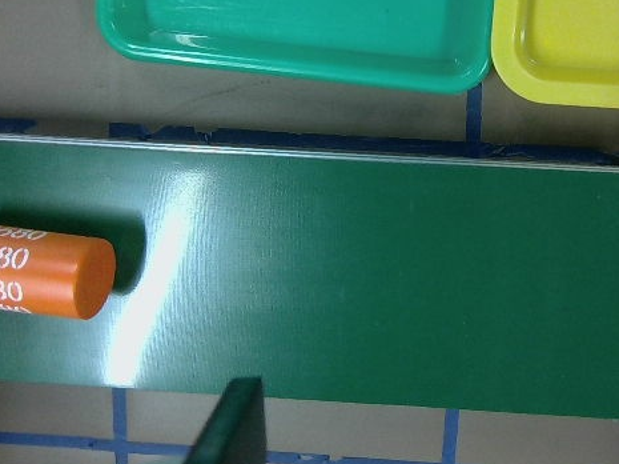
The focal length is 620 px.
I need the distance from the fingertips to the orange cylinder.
About 0.268 metres
